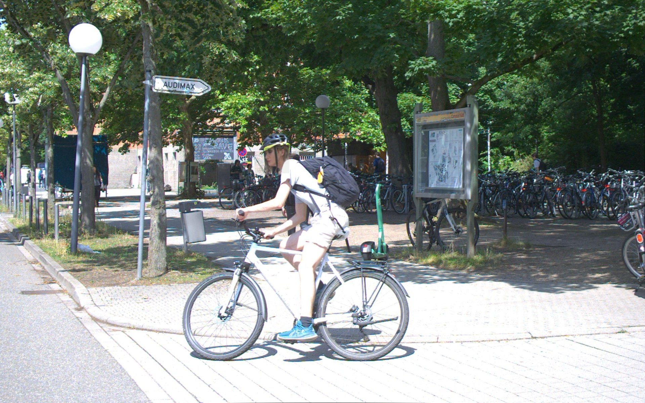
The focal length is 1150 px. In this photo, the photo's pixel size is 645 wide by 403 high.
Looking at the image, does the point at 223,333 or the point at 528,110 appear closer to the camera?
the point at 223,333

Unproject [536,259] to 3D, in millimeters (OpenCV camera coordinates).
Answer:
(2981, 850, 15846)

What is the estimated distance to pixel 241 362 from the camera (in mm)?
9057

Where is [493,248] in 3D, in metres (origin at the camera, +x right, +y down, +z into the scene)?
(2.75, 0.81, 18.31)

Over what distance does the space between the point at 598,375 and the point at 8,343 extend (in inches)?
204

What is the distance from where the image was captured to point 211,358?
930 centimetres

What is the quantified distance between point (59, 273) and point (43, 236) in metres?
7.06

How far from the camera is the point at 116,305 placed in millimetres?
13123

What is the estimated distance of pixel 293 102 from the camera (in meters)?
51.6

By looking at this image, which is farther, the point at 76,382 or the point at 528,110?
the point at 528,110

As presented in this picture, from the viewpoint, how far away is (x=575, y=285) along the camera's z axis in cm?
1311

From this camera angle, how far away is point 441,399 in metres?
7.56

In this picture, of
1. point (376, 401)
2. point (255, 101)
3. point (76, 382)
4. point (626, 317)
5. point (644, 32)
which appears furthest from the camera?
point (255, 101)

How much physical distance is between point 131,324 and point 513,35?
12183 millimetres

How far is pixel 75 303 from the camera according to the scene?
13596mm

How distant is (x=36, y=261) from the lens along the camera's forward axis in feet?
65.0

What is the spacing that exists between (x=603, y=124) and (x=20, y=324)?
35.9 meters

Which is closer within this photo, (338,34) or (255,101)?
(338,34)

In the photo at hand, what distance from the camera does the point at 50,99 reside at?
34048mm

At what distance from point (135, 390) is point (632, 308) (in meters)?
5.23

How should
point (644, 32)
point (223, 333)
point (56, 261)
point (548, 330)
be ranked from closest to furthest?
point (223, 333) < point (548, 330) < point (56, 261) < point (644, 32)

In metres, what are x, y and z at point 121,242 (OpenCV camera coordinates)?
(-3.76, 0.86, 21.75)

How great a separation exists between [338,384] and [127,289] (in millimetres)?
6206
